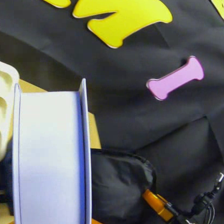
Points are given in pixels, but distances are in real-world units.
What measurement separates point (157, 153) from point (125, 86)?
1.458 ft

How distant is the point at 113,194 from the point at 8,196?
26.0cm

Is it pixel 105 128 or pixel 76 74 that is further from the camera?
pixel 105 128

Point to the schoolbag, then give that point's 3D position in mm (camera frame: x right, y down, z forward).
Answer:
[122, 187], at (36, 207, 389)

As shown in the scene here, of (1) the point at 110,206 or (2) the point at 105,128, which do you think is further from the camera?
(2) the point at 105,128

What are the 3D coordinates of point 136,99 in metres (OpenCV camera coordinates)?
(0.107, -0.065, 0.739)

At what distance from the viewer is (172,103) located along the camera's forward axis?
2.474ft

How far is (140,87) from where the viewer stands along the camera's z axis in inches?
27.52

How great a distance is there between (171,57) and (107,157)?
0.482m

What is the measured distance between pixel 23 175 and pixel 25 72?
539 millimetres

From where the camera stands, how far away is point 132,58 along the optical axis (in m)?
0.586

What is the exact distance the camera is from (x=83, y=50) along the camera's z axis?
0.506 metres

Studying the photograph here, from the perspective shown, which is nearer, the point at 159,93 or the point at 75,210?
the point at 75,210

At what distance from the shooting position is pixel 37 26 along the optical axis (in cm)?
38.4

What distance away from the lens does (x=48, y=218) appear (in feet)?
0.214

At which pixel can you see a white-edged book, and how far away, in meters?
[50,187], 0.072 meters

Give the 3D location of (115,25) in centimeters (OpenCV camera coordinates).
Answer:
(3.4, -29.1, 45.2)

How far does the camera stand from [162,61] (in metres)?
0.614

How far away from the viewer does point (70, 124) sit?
0.293 feet
